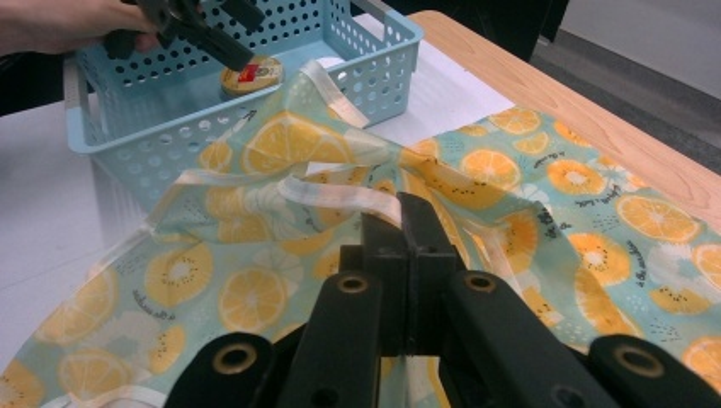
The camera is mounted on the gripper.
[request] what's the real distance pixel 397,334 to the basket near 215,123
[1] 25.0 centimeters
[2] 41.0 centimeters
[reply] 1
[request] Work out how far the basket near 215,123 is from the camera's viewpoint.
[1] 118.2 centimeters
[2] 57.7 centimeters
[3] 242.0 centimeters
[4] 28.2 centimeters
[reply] 4
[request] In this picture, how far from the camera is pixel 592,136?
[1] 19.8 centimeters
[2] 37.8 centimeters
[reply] 2
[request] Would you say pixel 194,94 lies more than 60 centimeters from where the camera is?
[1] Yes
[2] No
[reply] 2
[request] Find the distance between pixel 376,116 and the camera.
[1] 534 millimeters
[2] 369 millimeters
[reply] 2
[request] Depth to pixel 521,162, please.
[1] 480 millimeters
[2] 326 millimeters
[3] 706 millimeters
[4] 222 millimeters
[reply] 2
